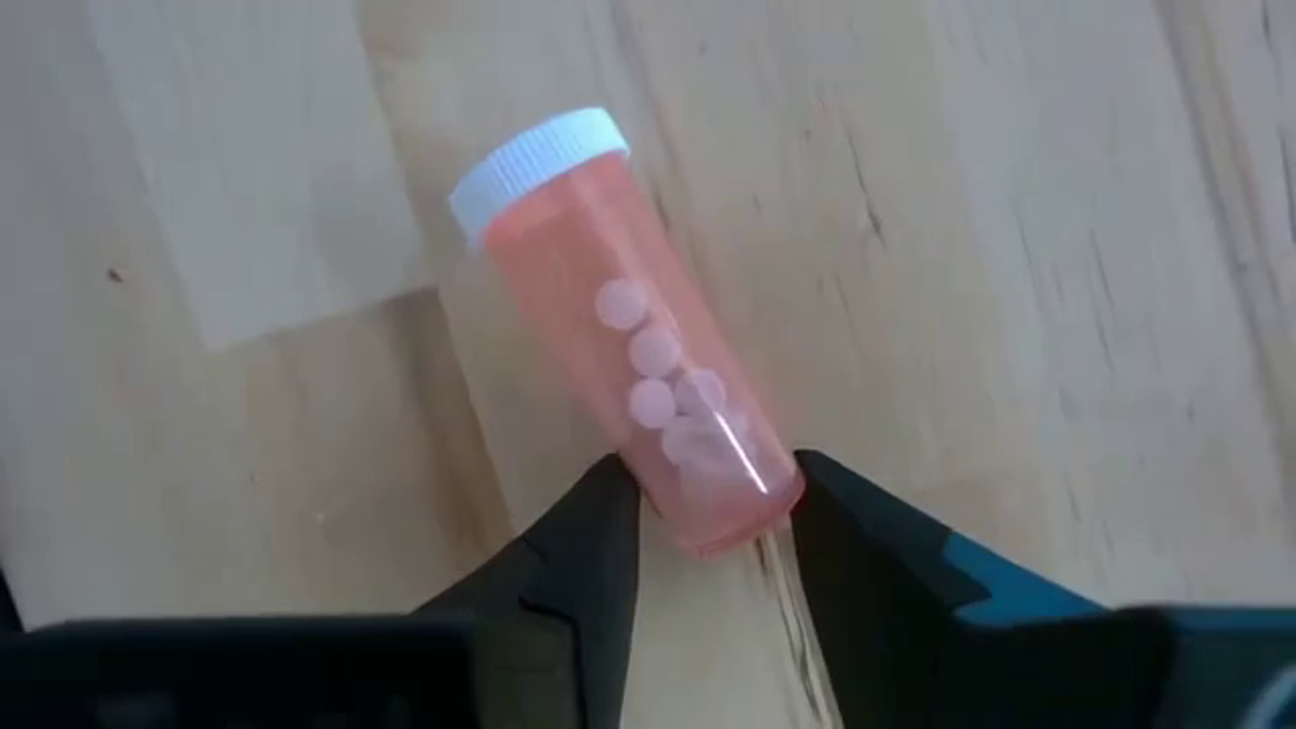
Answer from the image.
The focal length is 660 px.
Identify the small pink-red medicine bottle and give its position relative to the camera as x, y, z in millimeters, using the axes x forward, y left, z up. (85, 14, 21)
